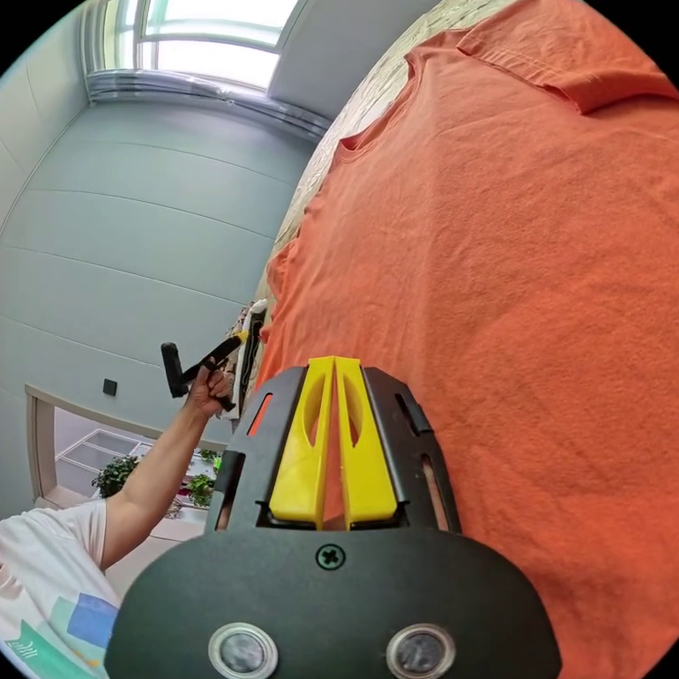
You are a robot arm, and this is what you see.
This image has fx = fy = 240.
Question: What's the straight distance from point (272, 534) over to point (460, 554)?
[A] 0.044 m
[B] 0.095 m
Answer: A

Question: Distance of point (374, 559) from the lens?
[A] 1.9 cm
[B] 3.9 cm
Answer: B

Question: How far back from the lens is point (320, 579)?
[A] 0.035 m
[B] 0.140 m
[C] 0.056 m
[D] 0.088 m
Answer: A

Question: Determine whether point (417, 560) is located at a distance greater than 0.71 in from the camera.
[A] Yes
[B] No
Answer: A

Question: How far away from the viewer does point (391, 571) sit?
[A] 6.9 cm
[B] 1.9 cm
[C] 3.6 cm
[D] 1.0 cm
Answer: C

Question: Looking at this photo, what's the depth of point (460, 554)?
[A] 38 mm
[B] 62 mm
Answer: A

